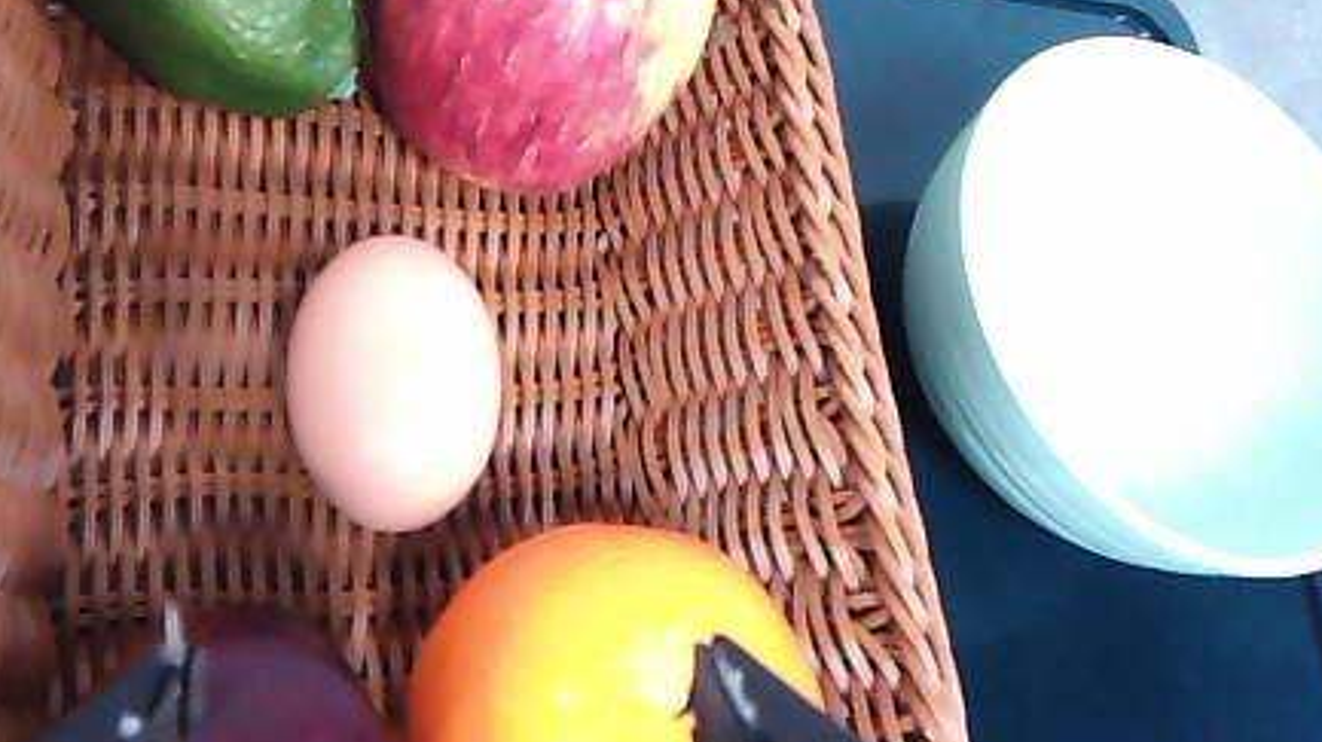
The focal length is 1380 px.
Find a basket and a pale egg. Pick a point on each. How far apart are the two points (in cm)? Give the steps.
Basket: pixel (93, 242), depth ≈ 29.5 cm
Pale egg: pixel (392, 352), depth ≈ 26.8 cm
Difference in the image plane ≈ 6.9 cm
Depth difference = 29.5 - 26.8 = 2.7 cm
Distance = √(difference in the image plane² + depth difference²) = √(6.9² + 2.7²) = 7.4 cm
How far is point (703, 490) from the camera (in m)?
0.310
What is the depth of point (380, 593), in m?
0.294
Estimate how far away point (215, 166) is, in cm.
31.4
